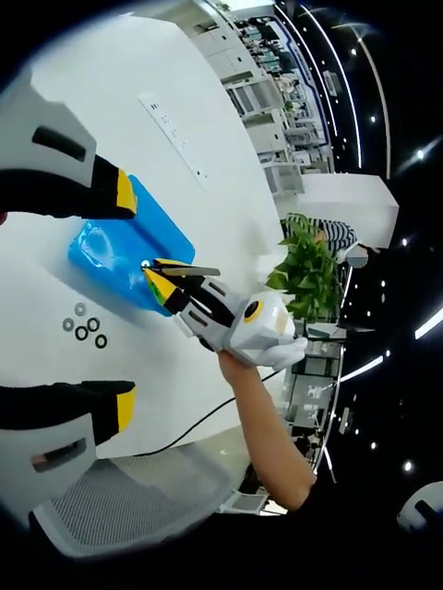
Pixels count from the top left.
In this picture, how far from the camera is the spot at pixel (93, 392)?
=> 6.8 cm
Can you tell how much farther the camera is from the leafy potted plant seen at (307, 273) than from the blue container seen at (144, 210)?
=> 34.0 cm
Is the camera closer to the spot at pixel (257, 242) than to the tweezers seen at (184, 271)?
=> nope
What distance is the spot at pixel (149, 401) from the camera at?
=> 29.2 cm
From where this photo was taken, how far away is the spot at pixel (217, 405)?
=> 51.1 cm
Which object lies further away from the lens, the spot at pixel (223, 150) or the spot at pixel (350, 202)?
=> the spot at pixel (350, 202)
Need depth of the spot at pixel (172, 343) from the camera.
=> 34.6 cm
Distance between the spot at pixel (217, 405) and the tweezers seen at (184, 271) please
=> 44.2 cm
